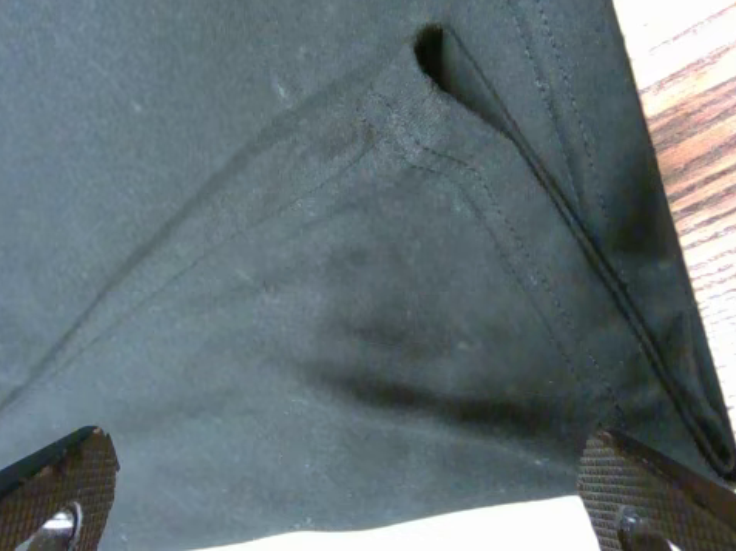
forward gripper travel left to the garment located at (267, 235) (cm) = 8.8
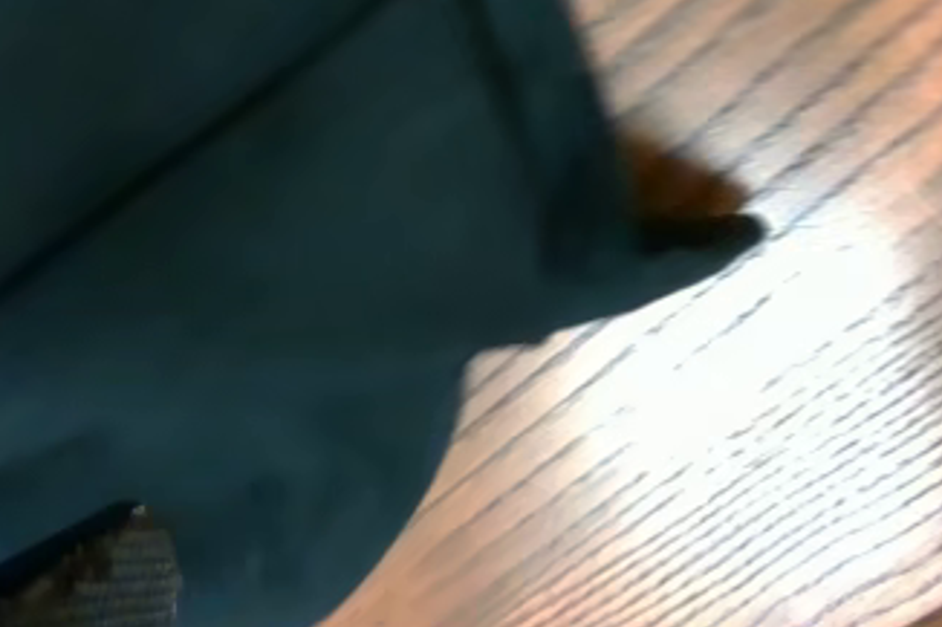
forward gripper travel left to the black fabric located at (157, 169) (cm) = 9.9
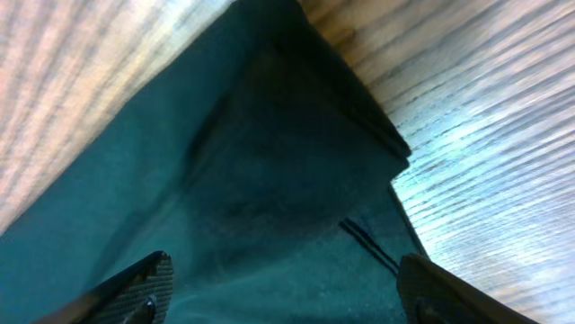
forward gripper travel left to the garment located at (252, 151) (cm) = 4.2
